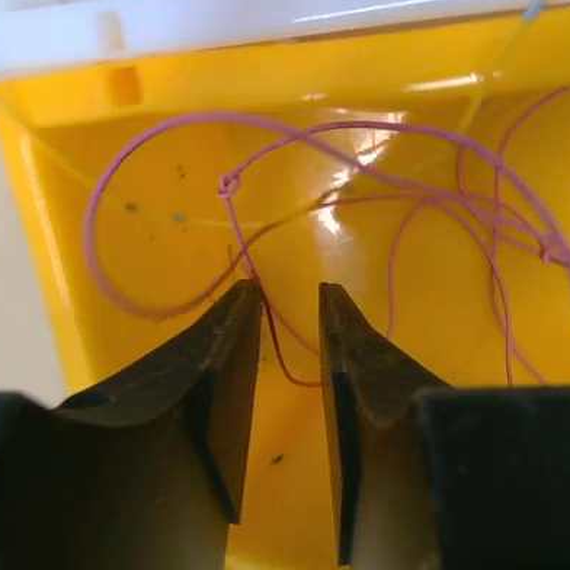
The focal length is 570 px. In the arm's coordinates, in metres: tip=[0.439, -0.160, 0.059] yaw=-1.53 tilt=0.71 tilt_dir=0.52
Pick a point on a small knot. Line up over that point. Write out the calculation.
Small knot: at (230, 181)
Going straight down, the gripper lands at: (335, 250)
Offset right in the image ~ -0.030 m
Offset up in the image ~ 0.022 m
Image right, in the arm's axes = (cos(yaw), sin(yaw)) = (cos(-1.53), sin(-1.53)) = (0.041, -0.999)
Image up, in the arm's axes = (-sin(yaw), cos(yaw)) = (0.999, 0.041)
Move = offset right * image right + offset up * image up = -0.030 * (0.041, -0.999) + 0.022 * (0.999, 0.041) = (0.021, 0.031) m
Target = tip + move = (0.439, -0.160) + (0.021, 0.031) = (0.460, -0.129) m
Length of the move = sqrt(0.021**2 + 0.031**2) = 0.037 m
Lined up before the move (within 0.02 m)? 0.037 >= 0.02, so no
